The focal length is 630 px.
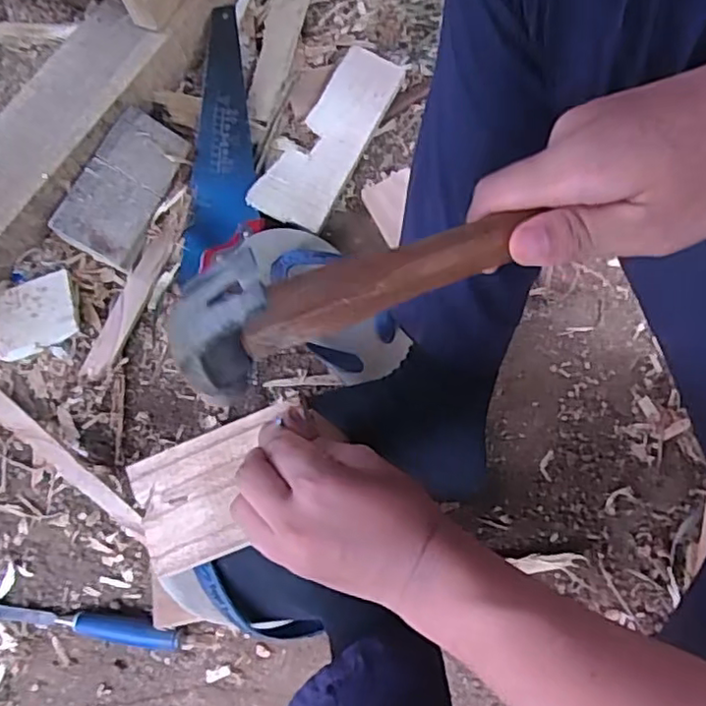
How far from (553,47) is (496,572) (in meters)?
0.279

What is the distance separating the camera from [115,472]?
0.650 m

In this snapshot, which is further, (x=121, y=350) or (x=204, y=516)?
(x=121, y=350)

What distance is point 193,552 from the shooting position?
38.4 cm

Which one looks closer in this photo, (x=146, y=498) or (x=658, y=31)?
(x=658, y=31)

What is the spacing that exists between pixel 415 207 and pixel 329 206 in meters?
0.268

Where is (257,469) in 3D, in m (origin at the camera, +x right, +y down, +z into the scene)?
(-0.051, 0.062, 0.336)

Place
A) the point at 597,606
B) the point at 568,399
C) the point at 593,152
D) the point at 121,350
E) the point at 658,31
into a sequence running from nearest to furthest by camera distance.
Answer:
the point at 593,152, the point at 658,31, the point at 597,606, the point at 568,399, the point at 121,350

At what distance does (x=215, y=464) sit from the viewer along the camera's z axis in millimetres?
394

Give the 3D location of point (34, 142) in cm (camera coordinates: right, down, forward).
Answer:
(-36.3, -24.1, 72.1)

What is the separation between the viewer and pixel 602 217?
25.0cm

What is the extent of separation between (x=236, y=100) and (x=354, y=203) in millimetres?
192

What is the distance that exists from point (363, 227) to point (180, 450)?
391 mm

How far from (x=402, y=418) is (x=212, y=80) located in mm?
488

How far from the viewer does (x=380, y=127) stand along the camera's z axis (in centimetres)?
74.4

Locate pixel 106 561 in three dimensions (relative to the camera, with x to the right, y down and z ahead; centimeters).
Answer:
(-24.8, 21.1, 63.7)

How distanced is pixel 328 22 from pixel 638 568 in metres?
0.713

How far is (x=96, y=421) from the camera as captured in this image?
2.182 feet

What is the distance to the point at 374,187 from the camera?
70.1 cm

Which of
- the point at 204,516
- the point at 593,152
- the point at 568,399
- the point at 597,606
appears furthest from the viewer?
the point at 568,399

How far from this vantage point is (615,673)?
23.9cm

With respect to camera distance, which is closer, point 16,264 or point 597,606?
point 597,606

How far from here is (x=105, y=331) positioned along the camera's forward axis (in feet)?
2.266
